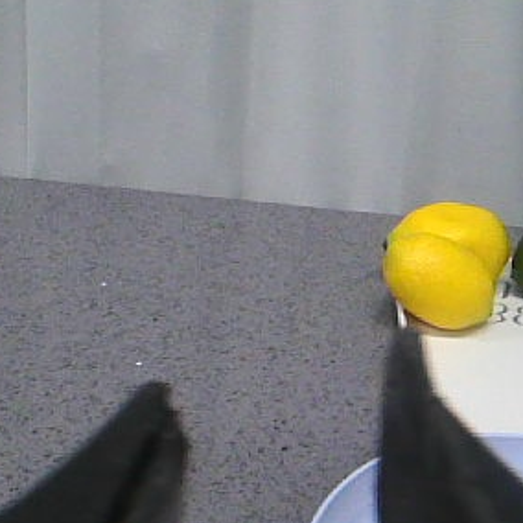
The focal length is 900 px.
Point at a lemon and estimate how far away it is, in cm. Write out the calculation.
Position in the image: (439, 280)
Edges: (383, 262), (493, 299)
Apparent size = √((493 − 383)² + (299 − 262)²) = 116 px
Physical size ≈ 7.5 cm
Depth = focal length × physical size / apparent size = 900 × 7.5 / 116 = 58.2 cm
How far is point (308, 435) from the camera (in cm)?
48.7
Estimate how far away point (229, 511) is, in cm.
42.7
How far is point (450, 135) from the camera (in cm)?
76.5
